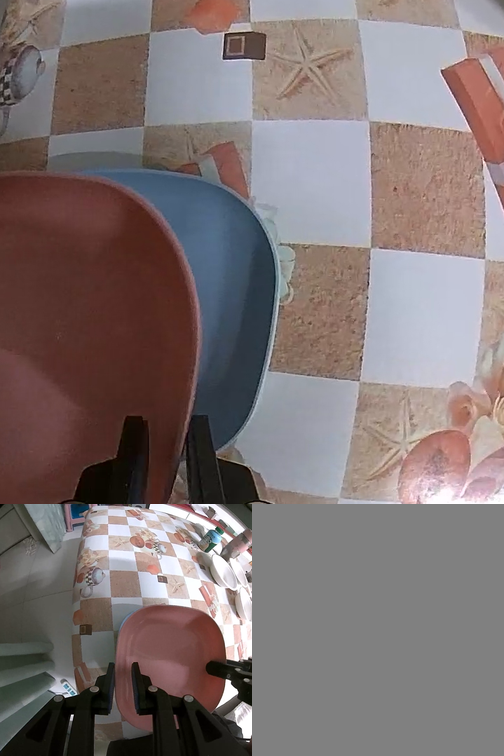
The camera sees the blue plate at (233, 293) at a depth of 20.8 centimeters.
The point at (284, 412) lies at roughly 20.7 centimeters from the camera.
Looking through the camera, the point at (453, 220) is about 19.9 centimeters away.
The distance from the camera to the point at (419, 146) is 20.5 centimeters.
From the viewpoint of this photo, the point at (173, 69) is 23.1 centimeters away.
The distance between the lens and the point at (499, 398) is 18.8 centimeters.
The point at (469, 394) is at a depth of 19.1 centimeters.
